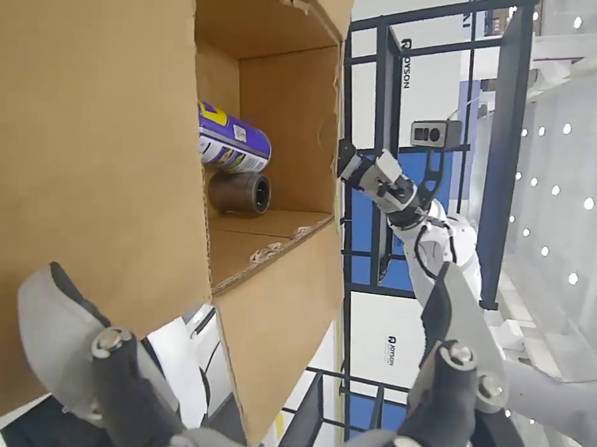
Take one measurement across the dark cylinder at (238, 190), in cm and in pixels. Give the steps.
True size ≈ 5.4 cm
Endpoints: (238, 214), (239, 173)
Size in pixels = √((239 - 238)² + (214 - 173)²) = 41 px
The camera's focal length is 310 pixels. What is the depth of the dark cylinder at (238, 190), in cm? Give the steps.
Distance = focal length · true size / size in pixels = 310 · 5.4 / 41 = 40.8 cm
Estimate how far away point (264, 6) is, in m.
0.294
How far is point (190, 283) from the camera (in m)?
0.172
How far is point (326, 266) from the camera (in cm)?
38.9
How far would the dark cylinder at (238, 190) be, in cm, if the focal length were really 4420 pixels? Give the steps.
Distance = focal length · true size / size in pixels = 4420 · 5.4 / 41 = 582.1 cm
